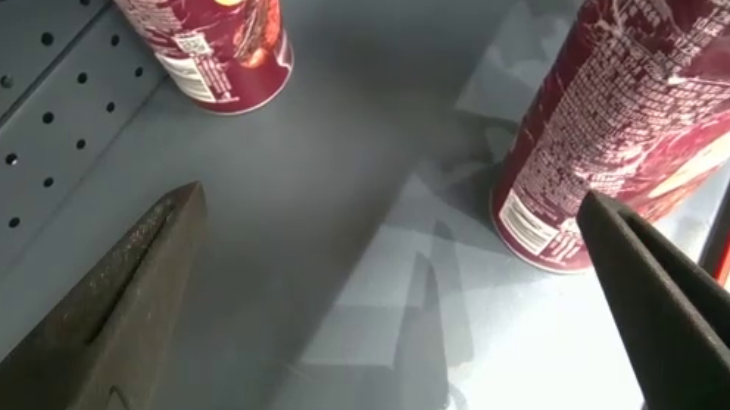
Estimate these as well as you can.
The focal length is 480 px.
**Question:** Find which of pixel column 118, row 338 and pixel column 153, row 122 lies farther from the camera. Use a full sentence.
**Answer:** Seen from the camera, of pixel column 118, row 338 and pixel column 153, row 122 the further one is pixel column 153, row 122.

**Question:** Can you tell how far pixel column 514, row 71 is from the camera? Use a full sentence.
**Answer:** Relative to the camera, pixel column 514, row 71 sits at a depth of 26.6 cm.

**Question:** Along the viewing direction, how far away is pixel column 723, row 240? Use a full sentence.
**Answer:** The z-distance from the camera to pixel column 723, row 240 is 22.6 cm.

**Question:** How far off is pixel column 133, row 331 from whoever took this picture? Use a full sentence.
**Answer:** The range from the camera to pixel column 133, row 331 is 7.9 cm.

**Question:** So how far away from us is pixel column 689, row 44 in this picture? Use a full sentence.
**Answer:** The distance from the camera to pixel column 689, row 44 is 9.8 cm.

